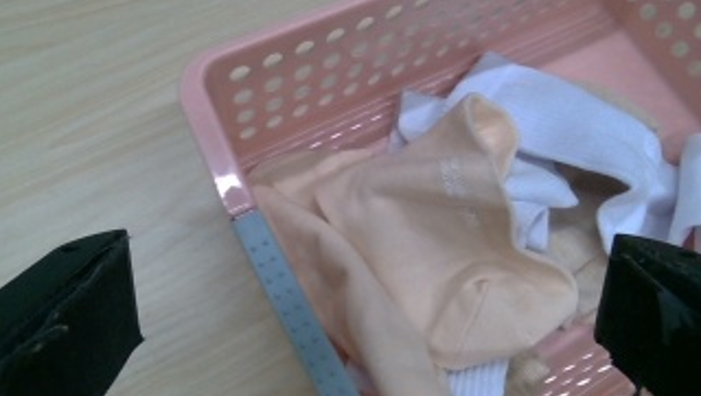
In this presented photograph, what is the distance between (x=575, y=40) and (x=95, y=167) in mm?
299

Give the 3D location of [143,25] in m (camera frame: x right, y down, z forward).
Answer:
(-0.124, -0.103, 0.281)

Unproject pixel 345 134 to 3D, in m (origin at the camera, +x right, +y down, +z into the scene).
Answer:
(-0.004, -0.035, 0.270)

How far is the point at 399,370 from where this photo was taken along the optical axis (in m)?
0.170

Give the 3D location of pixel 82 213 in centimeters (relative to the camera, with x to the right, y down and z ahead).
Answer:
(-13.9, 0.8, 23.7)

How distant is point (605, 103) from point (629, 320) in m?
0.213

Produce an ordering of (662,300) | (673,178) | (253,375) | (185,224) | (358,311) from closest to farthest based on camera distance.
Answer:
(662,300) → (358,311) → (253,375) → (185,224) → (673,178)

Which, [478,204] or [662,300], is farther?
[478,204]

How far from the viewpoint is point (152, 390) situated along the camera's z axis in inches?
8.37

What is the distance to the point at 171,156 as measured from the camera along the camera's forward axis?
0.255 metres

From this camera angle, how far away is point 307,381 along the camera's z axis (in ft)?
0.734

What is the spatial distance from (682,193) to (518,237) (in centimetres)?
10.9

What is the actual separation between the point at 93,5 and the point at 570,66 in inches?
11.62

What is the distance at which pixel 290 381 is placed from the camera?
8.77 inches

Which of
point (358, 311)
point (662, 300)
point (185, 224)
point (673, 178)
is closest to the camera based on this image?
point (662, 300)

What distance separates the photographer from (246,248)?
158 mm

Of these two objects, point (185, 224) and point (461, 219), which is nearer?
point (461, 219)

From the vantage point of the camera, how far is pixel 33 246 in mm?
228

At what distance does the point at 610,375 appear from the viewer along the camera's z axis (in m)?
0.242

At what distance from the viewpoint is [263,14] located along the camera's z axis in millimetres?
296

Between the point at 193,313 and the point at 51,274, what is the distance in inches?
6.60

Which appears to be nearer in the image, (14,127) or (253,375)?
(253,375)

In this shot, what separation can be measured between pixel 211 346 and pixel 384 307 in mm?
91
